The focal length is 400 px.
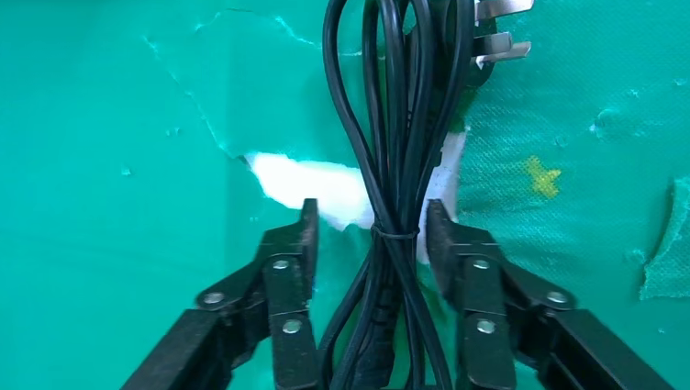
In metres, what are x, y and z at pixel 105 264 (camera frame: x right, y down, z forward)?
(-0.150, 0.044, 0.249)

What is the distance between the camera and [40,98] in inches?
9.91

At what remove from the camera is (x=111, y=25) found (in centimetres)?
22.9

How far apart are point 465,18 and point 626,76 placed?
7.3cm

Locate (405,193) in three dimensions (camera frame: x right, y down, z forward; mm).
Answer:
(23, -1, 156)

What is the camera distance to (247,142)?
209 millimetres

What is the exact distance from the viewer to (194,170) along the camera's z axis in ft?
0.72

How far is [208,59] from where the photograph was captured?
8.32 inches

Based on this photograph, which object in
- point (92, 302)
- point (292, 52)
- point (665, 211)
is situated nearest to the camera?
point (665, 211)

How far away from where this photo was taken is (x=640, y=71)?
0.503 ft

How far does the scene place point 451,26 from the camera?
0.14m

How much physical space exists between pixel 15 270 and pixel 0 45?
149mm

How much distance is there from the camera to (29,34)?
249mm

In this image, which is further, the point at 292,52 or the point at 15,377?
the point at 15,377

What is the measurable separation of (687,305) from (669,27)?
0.11 metres

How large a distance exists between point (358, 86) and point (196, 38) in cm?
9.3

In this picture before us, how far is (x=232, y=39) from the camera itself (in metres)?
0.21

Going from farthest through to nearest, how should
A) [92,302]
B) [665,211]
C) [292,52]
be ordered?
[92,302], [292,52], [665,211]

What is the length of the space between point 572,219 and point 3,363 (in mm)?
387

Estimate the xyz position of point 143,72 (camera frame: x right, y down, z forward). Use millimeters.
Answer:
(-112, -69, 225)

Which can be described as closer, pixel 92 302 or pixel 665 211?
pixel 665 211

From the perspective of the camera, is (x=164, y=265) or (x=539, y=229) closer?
(x=539, y=229)

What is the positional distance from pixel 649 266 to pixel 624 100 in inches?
2.75
